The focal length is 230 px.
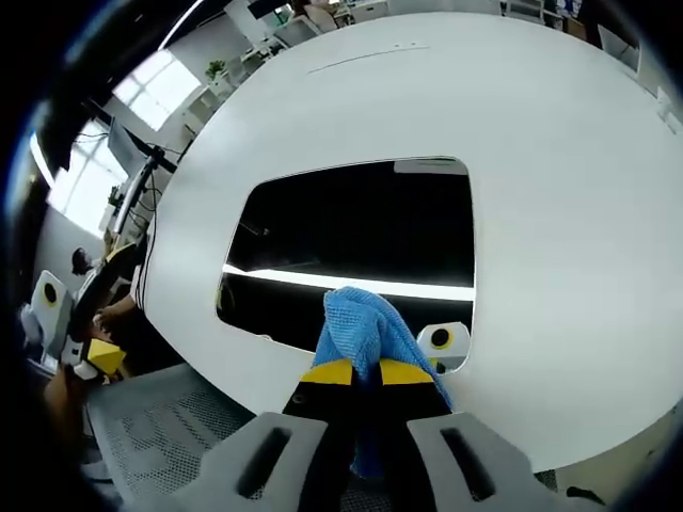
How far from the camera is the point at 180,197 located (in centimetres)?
33.7

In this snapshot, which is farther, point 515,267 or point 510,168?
point 510,168

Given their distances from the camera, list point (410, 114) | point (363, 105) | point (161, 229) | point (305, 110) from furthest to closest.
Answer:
point (161, 229) > point (305, 110) > point (363, 105) > point (410, 114)

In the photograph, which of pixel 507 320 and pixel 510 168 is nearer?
pixel 507 320

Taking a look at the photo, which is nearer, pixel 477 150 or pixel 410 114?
pixel 477 150

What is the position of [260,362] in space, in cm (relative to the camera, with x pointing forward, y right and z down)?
(15.4, -7.3, 8.2)

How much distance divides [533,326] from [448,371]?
5.9 cm

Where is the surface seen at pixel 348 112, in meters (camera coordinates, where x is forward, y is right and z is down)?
(0.225, -0.006, -0.174)

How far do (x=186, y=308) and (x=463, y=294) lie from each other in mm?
287

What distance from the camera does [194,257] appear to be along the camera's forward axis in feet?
0.778

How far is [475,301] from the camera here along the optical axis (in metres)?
0.116

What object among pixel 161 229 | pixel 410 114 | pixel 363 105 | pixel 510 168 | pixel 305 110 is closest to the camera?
pixel 510 168

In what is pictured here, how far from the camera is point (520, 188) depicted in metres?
0.128

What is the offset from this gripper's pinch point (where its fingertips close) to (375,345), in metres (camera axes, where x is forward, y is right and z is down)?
(-0.034, -0.002, -0.018)

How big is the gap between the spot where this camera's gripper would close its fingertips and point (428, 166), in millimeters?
139

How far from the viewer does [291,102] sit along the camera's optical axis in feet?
0.956

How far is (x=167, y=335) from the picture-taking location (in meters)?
0.220

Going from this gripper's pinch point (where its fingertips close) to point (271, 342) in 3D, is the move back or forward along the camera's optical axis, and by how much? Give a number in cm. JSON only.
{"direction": "forward", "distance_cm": 2.7}

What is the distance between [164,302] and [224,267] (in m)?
0.166

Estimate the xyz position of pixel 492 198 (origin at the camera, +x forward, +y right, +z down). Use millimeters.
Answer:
(133, 98, -43)

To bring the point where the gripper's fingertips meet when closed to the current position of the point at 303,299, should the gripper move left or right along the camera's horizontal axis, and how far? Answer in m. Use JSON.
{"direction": "left", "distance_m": 0.047}

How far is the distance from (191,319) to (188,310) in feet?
0.048

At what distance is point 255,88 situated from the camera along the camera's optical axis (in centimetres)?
43.8

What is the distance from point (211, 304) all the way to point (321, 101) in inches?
11.53

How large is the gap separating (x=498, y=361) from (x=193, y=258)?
1.069 feet

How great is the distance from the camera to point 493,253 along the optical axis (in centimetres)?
12.2

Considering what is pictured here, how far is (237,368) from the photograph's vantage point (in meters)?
0.161
